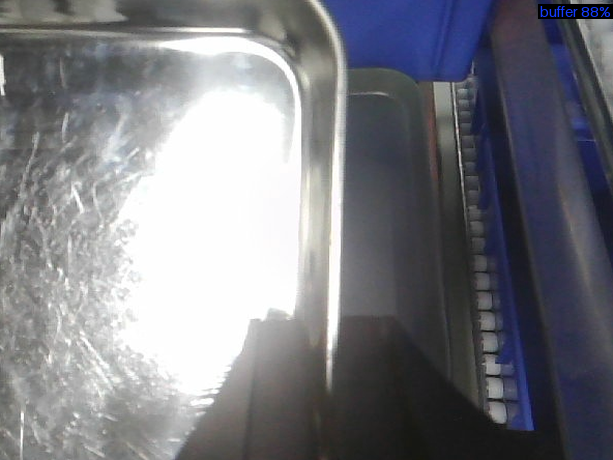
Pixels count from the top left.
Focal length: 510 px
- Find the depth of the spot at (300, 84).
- 6.5 inches.
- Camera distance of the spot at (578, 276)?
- 9.7 inches.
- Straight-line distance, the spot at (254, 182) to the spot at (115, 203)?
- 1.8 inches.
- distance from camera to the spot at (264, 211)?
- 6.4 inches.
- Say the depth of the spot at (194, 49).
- 6.7 inches.
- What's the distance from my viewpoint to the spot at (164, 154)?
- 6.6 inches.
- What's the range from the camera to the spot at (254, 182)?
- 6.5 inches.
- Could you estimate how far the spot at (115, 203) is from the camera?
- 6.5 inches.
